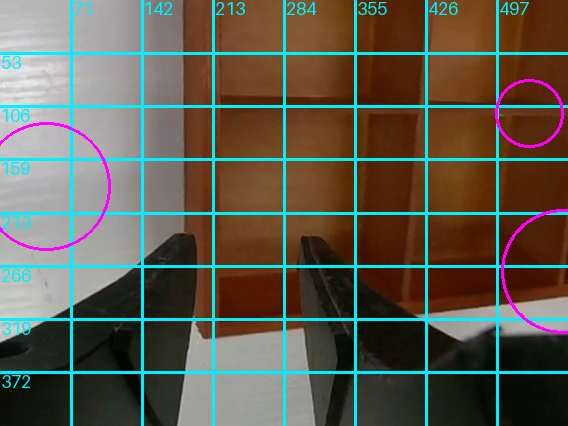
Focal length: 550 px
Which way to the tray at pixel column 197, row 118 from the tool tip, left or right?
left

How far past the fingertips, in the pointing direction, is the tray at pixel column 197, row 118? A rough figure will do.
7 cm

